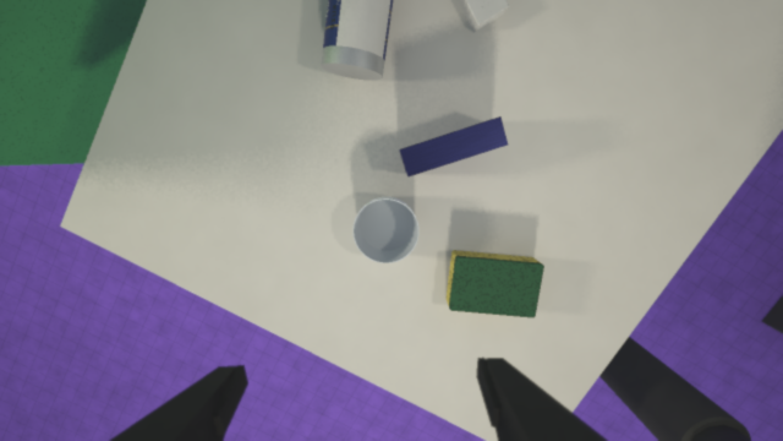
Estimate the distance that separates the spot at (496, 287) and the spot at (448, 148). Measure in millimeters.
165mm
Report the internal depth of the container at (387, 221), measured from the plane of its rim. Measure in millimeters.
38mm
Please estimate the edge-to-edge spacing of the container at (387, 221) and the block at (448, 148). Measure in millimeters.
27mm
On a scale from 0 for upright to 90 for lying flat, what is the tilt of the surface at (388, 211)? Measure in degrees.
90 deg
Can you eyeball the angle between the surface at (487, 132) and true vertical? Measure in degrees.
90 deg
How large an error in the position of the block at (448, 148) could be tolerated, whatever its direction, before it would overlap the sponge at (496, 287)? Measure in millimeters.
101mm
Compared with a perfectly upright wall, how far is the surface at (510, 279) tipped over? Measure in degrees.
90 deg
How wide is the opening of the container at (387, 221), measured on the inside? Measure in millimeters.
68mm
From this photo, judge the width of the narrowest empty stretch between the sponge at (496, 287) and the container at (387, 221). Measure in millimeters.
48mm
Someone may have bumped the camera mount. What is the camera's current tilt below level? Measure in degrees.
79 deg
